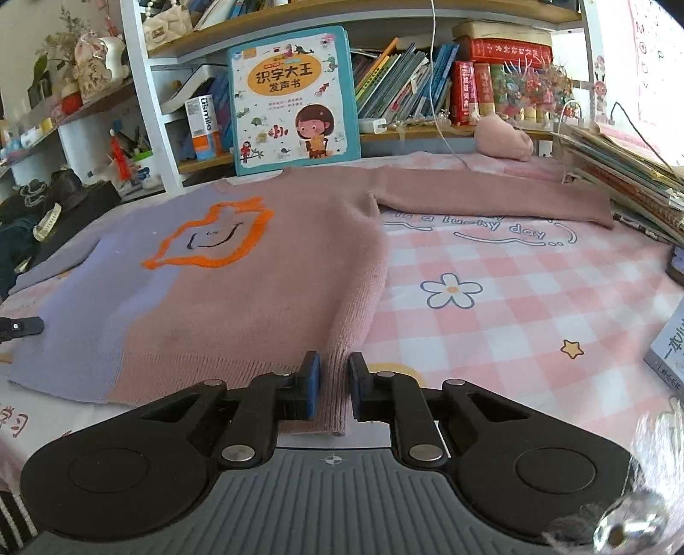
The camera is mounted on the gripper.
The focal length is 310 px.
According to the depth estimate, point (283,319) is 20.0 cm from the camera.
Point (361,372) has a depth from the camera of 10.7 cm.
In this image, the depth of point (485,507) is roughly 3.8 cm.
